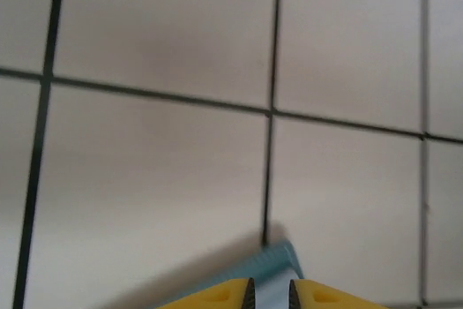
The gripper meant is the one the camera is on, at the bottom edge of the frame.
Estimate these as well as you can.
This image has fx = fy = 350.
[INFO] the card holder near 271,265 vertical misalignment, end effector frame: 4 cm down.
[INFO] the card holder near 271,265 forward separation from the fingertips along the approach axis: 6 cm.
